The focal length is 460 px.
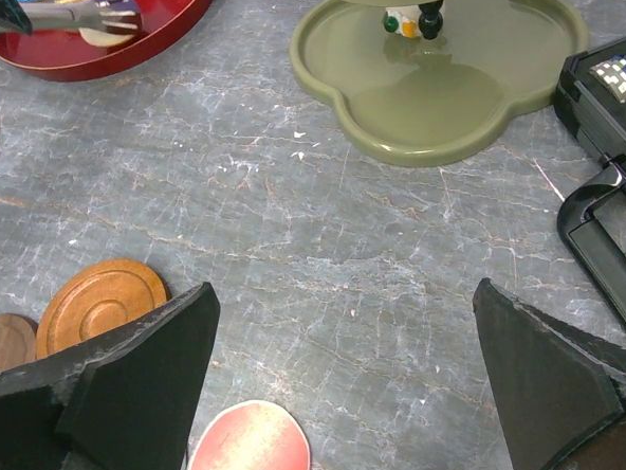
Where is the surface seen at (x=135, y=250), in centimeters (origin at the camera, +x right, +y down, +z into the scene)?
(-15.3, 1.4, 41.0)

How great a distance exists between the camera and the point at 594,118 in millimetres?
322

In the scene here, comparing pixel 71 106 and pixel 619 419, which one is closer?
pixel 619 419

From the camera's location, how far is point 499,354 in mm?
122

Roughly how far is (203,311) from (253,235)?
10.04 inches

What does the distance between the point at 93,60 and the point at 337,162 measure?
0.302 m

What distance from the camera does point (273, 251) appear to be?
1.244ft

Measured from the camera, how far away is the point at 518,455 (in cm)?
10.9

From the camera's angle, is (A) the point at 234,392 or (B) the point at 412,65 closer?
(A) the point at 234,392

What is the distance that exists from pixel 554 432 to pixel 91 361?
9.1cm

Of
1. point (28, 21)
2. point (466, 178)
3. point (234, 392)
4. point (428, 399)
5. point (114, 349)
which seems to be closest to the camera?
point (114, 349)

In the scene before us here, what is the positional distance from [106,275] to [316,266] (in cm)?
17.7

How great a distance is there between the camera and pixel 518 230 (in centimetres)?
34.0

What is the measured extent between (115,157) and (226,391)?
0.269 meters

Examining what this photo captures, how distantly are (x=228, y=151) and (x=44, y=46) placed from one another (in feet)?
1.053

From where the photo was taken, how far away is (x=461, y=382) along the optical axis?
0.298 metres

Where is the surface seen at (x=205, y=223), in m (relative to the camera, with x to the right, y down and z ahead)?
(-0.093, -0.009, 0.408)

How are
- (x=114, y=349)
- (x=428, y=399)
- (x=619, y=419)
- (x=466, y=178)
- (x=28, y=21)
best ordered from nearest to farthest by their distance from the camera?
(x=619, y=419) < (x=114, y=349) < (x=428, y=399) < (x=466, y=178) < (x=28, y=21)

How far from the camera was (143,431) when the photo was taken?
99mm

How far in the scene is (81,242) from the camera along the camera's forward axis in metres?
0.427

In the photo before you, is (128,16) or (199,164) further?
(128,16)

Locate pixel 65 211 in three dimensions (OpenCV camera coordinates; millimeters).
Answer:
(-233, -22, 451)

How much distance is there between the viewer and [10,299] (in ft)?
1.360
